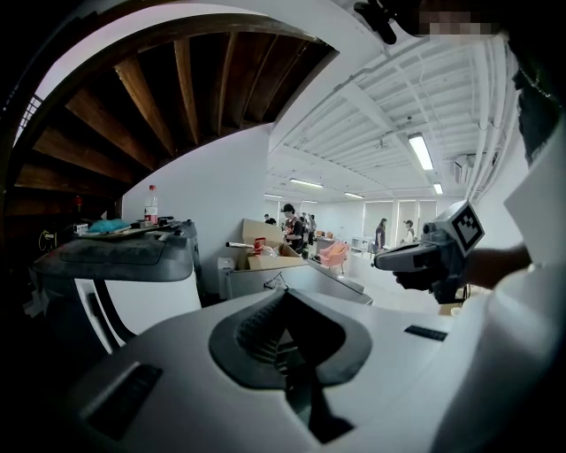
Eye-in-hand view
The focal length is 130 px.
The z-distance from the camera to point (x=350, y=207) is 6.08 m.
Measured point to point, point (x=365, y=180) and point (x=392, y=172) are 1.06 m apart.
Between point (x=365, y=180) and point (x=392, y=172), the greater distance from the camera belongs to point (x=365, y=180).
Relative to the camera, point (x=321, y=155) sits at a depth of 2.78 m.
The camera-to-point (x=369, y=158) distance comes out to 2.54 m.
